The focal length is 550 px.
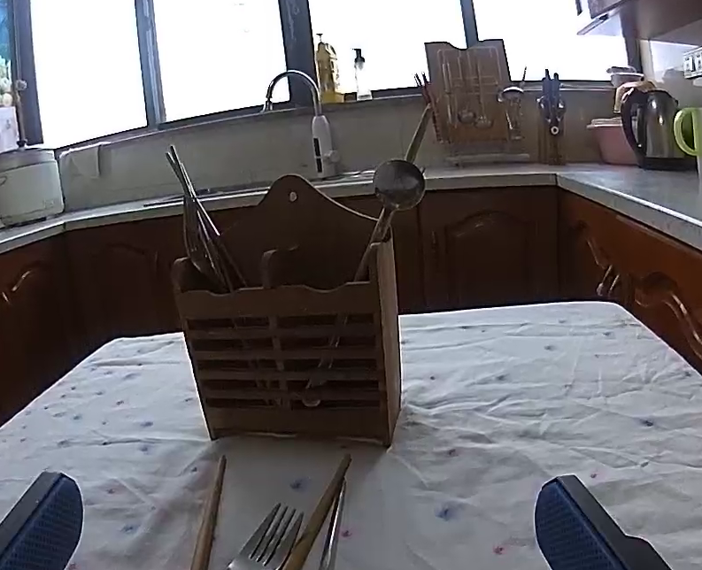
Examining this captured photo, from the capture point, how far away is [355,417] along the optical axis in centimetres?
34.0

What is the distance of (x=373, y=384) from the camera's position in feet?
1.096

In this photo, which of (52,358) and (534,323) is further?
(52,358)

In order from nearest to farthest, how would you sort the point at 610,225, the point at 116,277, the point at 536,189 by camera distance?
the point at 610,225, the point at 536,189, the point at 116,277

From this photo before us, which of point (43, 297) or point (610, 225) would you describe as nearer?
point (610, 225)

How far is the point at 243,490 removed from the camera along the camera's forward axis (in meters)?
0.297

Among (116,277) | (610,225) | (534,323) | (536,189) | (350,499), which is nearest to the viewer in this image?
(350,499)

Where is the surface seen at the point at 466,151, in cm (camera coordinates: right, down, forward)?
(35.1, -40.3, 159.1)

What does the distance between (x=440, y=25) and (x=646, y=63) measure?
2.443 ft

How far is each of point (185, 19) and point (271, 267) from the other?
6.353 ft

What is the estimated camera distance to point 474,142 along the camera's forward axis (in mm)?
1577

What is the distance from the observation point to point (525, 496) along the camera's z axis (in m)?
0.267

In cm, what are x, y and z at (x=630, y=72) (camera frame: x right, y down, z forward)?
(93.4, -70.9, 153.4)

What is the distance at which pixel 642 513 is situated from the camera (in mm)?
235

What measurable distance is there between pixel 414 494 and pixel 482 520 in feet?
0.145

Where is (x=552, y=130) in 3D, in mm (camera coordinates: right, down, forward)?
(602, -460, 1495)

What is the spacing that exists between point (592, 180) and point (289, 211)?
0.808 metres

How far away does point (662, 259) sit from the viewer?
60.2cm

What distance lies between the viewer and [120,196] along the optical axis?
6.336ft

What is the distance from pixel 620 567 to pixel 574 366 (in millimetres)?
370

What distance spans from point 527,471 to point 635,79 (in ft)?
5.476

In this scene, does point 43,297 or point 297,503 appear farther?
point 43,297

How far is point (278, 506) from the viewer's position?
10.59 inches
